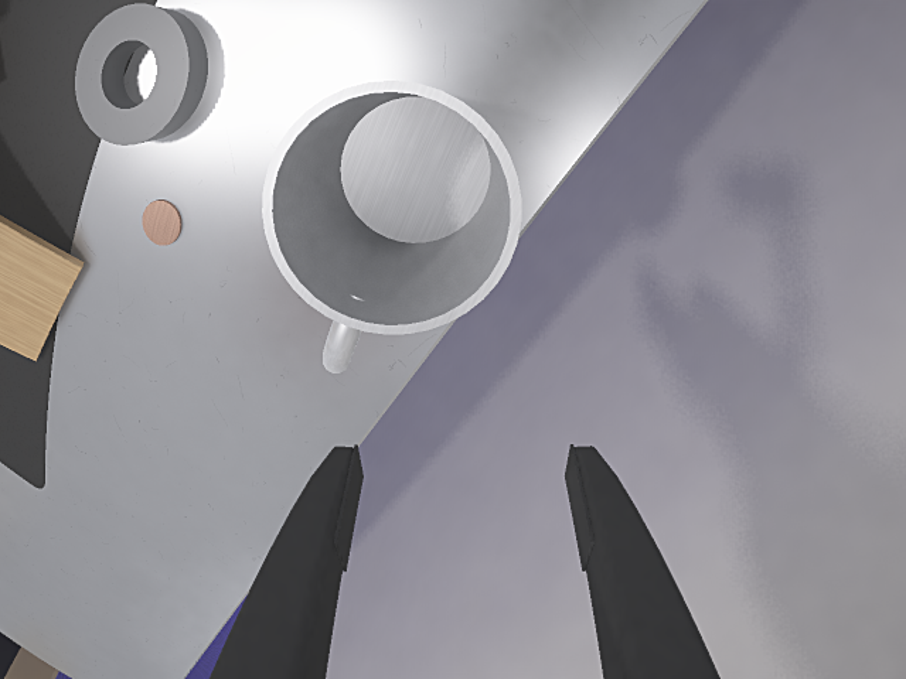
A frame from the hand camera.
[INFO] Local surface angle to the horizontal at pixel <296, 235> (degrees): 90
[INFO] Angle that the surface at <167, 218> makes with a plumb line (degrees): 90
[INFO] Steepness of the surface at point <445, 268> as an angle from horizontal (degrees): 90
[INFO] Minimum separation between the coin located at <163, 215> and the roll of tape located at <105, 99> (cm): 3.0
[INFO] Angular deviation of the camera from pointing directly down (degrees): 26
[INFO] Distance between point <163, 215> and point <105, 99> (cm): 6.6
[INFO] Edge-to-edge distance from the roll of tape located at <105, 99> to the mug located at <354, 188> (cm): 7.2
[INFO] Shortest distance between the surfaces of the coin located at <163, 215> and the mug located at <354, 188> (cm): 8.3
